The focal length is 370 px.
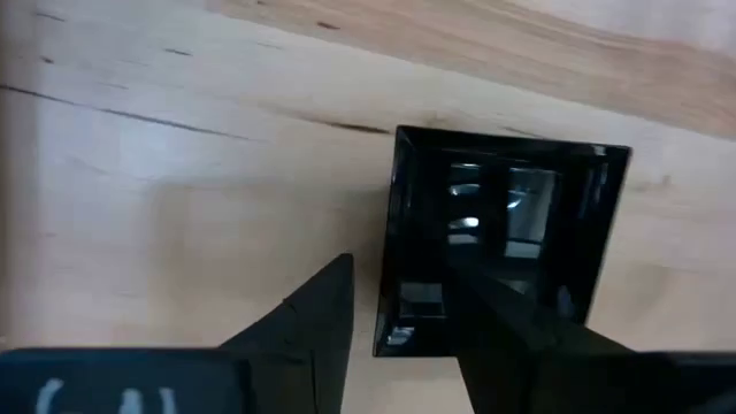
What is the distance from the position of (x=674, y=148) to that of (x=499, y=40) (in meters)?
0.067

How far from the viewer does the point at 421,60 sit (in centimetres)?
9.6

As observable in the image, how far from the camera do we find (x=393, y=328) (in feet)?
0.360

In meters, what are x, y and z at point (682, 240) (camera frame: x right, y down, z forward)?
(0.104, 0.010, 0.123)

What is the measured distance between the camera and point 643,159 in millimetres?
114

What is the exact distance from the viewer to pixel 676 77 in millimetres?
108

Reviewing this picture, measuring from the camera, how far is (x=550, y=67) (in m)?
0.102

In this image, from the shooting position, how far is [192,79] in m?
0.090

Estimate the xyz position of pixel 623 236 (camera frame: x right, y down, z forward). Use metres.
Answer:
(0.082, 0.008, 0.120)

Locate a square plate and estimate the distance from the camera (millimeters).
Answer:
(523, 213), 105 millimeters

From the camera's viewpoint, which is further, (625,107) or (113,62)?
(625,107)

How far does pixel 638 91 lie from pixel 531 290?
0.217 ft

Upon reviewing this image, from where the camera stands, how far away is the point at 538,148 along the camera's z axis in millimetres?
103

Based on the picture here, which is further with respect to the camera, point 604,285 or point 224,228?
point 604,285

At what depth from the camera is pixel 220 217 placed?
0.100 meters

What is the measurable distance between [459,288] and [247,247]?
0.058 m

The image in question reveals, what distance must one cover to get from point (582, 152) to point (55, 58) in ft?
0.448
